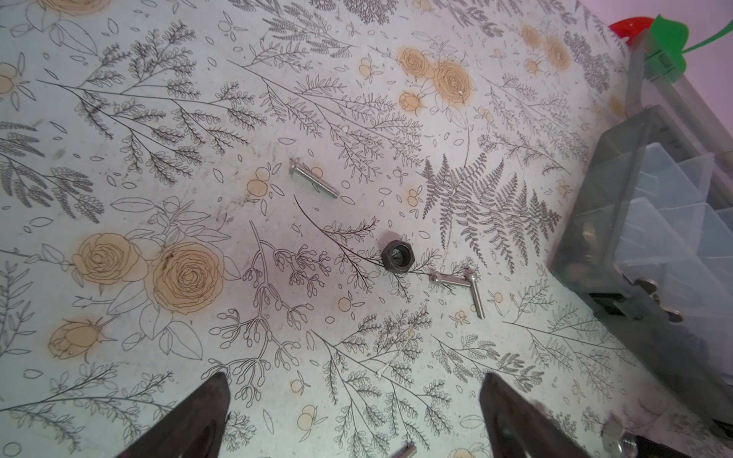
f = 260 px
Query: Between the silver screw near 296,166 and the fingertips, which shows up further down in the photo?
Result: the fingertips
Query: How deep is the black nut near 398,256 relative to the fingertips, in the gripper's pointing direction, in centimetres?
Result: approximately 10.2 centimetres
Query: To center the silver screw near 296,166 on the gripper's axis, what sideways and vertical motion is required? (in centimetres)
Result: left: 4.4 centimetres and up: 4.8 centimetres
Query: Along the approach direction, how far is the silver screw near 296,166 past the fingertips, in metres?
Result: approximately 0.120 metres
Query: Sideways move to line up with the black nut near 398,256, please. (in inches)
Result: right: 1.2 inches
